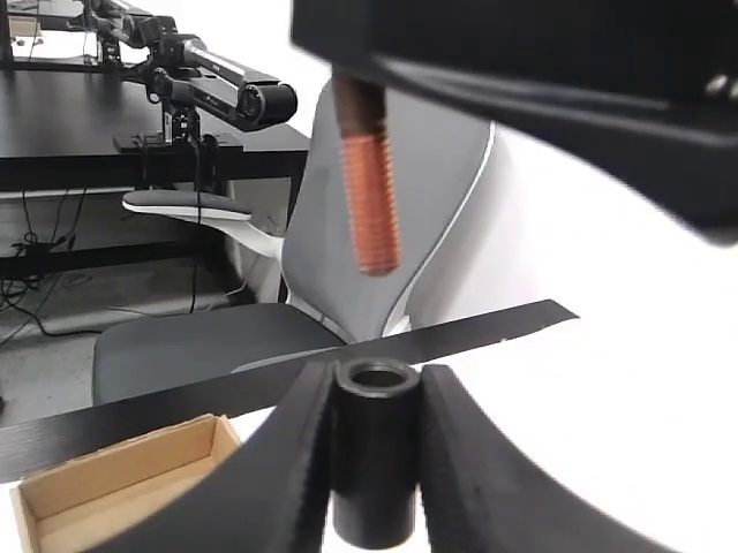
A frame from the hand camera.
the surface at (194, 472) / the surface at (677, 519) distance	16.4 in
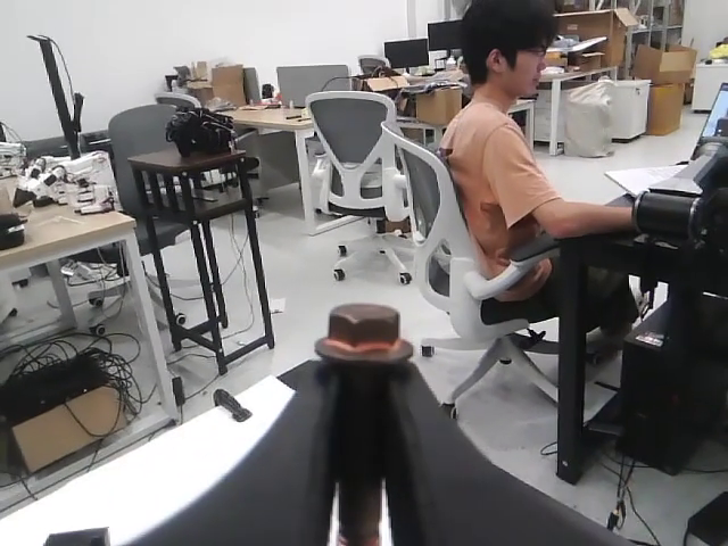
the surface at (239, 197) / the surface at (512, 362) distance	48.6 in
